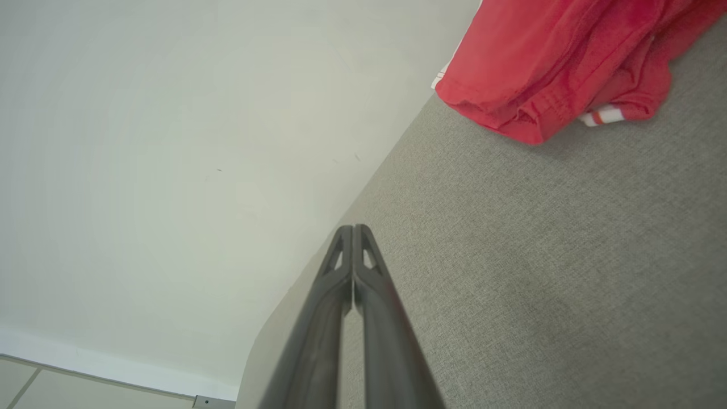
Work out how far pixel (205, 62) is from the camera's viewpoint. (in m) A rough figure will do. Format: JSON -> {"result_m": 0.50}
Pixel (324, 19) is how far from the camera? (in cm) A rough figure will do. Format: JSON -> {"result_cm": 47}
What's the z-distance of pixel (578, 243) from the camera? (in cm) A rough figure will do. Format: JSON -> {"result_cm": 16}
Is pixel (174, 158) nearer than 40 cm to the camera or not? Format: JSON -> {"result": false}
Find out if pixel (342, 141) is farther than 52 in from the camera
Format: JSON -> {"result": false}
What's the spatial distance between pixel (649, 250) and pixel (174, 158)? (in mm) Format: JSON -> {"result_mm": 733}
